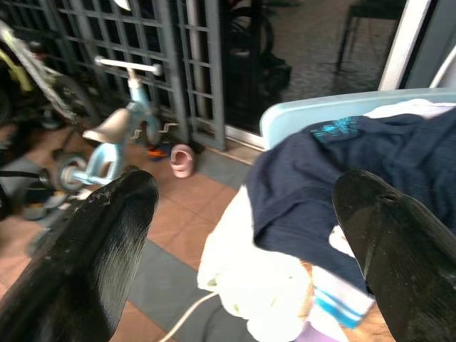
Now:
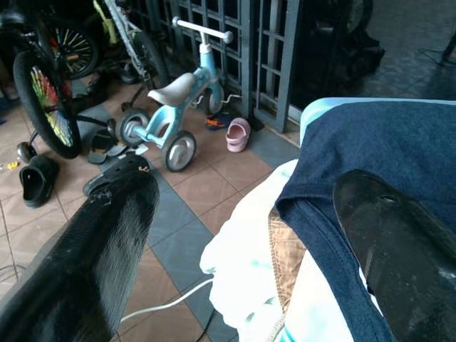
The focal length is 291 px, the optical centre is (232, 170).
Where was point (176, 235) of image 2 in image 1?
[145, 272]
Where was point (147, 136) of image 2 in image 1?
[90, 178]
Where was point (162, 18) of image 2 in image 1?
[79, 60]
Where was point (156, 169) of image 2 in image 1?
hidden
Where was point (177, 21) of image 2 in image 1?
[99, 60]
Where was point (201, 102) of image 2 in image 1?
[140, 135]
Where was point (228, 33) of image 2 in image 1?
[157, 66]
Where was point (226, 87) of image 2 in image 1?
[160, 118]
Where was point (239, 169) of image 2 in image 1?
[191, 192]
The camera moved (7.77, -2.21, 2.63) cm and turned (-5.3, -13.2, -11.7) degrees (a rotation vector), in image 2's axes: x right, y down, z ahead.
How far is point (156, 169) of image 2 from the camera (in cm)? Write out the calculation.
In image 1: hidden, so can't triangulate
Depth ≈ 119.6 cm
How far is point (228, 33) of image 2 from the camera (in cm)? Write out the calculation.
In image 1: (157, 66)
Lens distortion: small
Without the rotation = (157, 66) rotated by (5.3, 13.2, 11.7) degrees = (249, 31)
Disparity in x = 249 - 228 = 21 px
Pixels from centre = 249 - 232 = 17 px
Depth = (focal length * move right - pixels from centre * move ahead) / disparity = (291 * 7.77 - 17 * 2.63) / 21 = (2261.07 - 44.71) / 21 = 2216.36 / 21 = 105.5 cm
